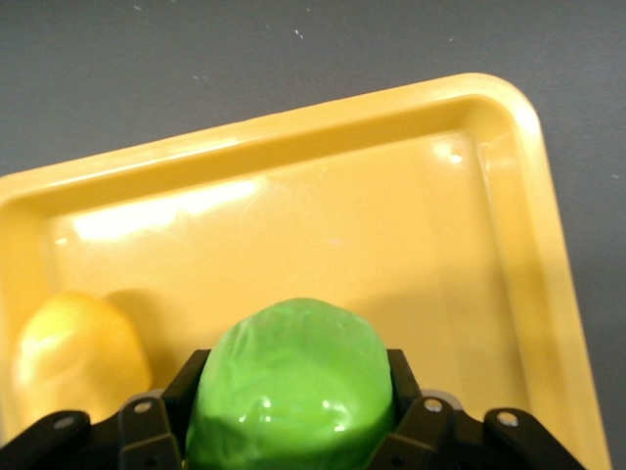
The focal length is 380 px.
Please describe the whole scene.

A yellow tray with rounded corners sits on a dark grey surface. A shiny, rounded green object is between the black gripper fingers at the bottom of the view, and a smooth yellow object lies in the tray to the left. Bright light reflects off the tray.

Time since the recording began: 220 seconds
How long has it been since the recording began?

220 seconds

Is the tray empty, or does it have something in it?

The tray is not empty; it has something in it.

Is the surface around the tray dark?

Yes, the surface around the tray is dark grey.

Which sits in front relative to the camera, the point at pixel 292,361 or the tray at pixel 412,224?

the point at pixel 292,361

Who's farther from the camera here, the point at pixel 77,352 or the point at 221,120?

the point at 221,120

